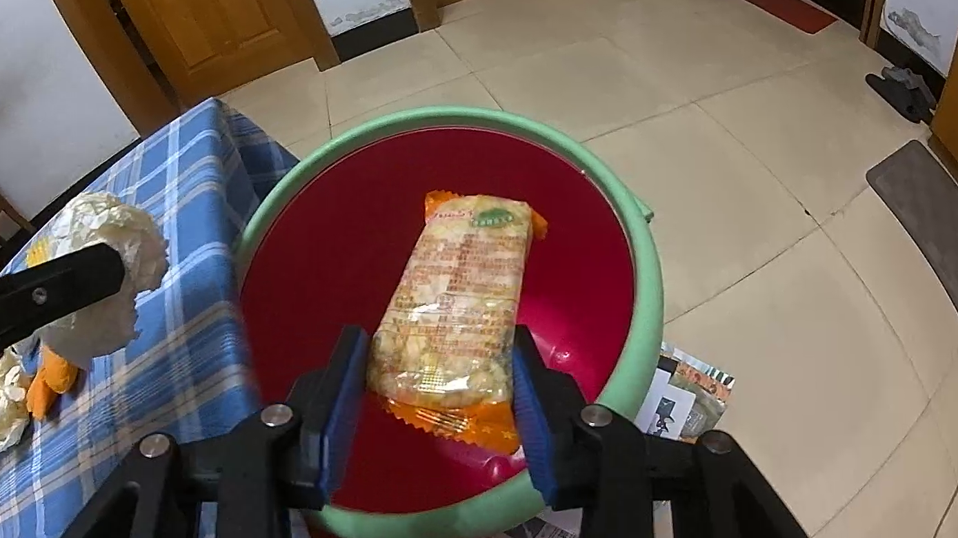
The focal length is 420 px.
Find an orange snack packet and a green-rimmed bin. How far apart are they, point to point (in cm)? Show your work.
Orange snack packet: pixel (457, 294), depth ≈ 12.7 cm
Green-rimmed bin: pixel (644, 268), depth ≈ 15.6 cm
Difference in the image plane ≈ 7.8 cm
Depth difference = 15.6 − 12.7 = 2.9 cm
Total distance = √(difference in the image plane² + depth difference²) = √(7.8² + 2.9²) = 8.3 cm
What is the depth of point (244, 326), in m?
0.18
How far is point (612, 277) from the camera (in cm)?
21.3
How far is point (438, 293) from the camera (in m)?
0.13
